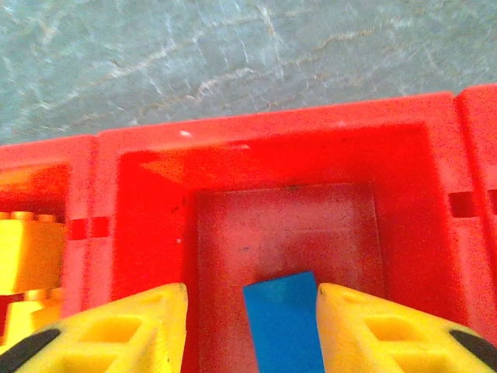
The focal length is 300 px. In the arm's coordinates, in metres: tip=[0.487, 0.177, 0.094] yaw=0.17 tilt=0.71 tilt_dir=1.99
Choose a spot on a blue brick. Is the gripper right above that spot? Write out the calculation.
Blue brick: pixel (284, 327)
Going straight down, the gripper lands at: (270, 286)
Gap right in the picture ≈ 0.005 m
Gap up in the picture ≈ -0.016 m
Picture right, in the arm's axes = (cos(yaw), sin(yaw)) = (cos(0.17), sin(0.17)) = (0.986, 0.169)
Picture up, in the arm's axes = (-sin(yaw), cos(yaw)) = (-0.169, 0.986)
Move = gap right · picture right + gap up · picture up = 0.005 · (0.986, 0.169) + (-0.016) · (-0.169, 0.986) = (0.008, -0.015) m
Target = tip + move = (0.487, 0.177) + (0.008, -0.015) = (0.495, 0.162) m
Length of the move = √(0.008² + (-0.015)²) = 0.017 m
Lined up (within 0.02 m)? 0.017 < 0.02, so yes
